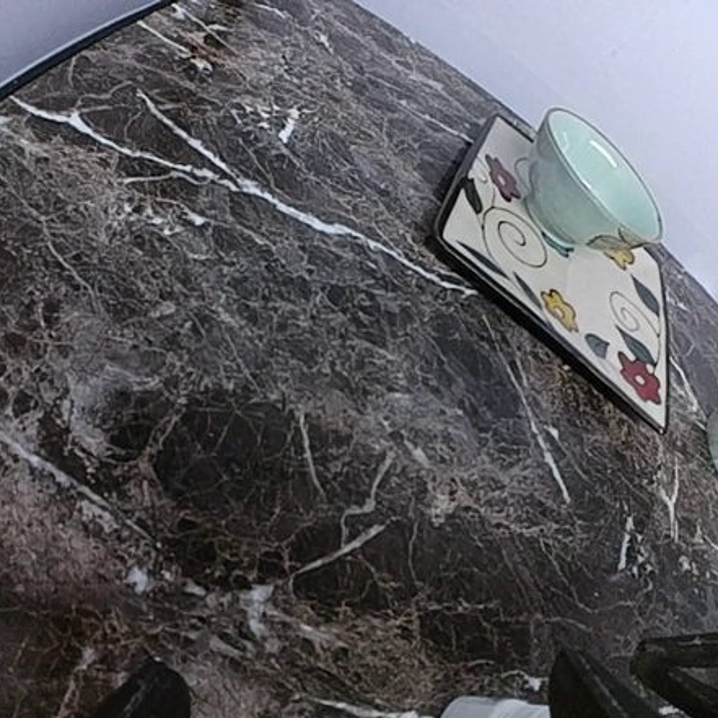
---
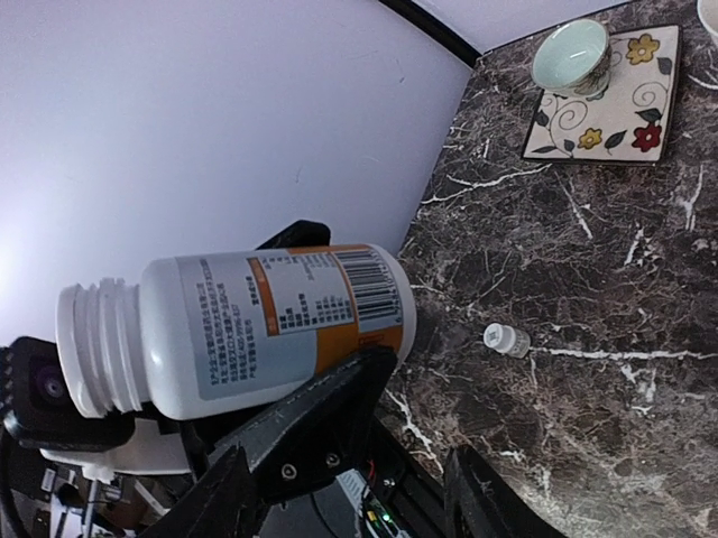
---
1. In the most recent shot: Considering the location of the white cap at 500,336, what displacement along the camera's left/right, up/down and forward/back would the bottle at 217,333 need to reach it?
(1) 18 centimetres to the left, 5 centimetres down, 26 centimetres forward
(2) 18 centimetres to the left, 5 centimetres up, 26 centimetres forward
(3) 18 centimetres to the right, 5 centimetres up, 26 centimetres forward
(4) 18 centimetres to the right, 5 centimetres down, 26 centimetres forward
(4)
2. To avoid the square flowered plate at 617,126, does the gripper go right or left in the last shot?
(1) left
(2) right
(1)
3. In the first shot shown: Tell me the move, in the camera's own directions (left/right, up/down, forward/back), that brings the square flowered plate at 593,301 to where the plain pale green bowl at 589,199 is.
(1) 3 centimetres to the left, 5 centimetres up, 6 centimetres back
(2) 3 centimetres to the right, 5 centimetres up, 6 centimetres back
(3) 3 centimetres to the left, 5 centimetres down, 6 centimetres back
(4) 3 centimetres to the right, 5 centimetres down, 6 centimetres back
(1)
